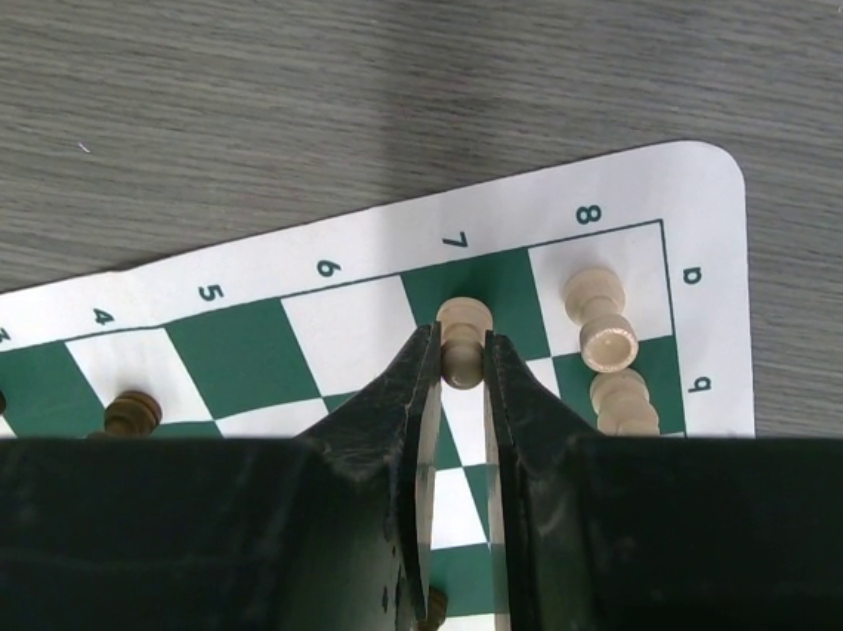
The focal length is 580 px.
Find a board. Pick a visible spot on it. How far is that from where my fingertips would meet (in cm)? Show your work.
Where the fingertips would meet: pixel (461, 345), depth ≈ 14.9 cm
Board: pixel (252, 334), depth ≈ 17.6 cm
Ahead = object depth - fingertip depth = 17.6 - 14.9 = 2.7 cm
Right of the fingertips ≈ -6.4 cm
Down from the fingertips ≈ 0.0 cm
Straight-line distance = sqrt(ahead^2 + right^2 + down^2) = sqrt(2.7^2 + (-6.4)^2 + 0.0^2) = 6.9 cm
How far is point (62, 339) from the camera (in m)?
0.18
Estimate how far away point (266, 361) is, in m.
0.18
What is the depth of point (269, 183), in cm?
15.6
